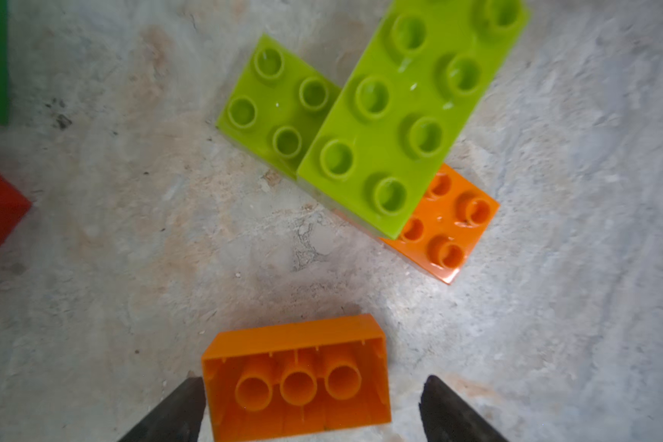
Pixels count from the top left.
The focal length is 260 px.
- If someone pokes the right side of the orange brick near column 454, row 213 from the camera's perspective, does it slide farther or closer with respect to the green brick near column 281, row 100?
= closer
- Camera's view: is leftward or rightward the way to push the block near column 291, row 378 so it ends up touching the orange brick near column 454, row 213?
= rightward
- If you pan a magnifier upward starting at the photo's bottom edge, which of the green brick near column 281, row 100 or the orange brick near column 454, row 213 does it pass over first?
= the orange brick
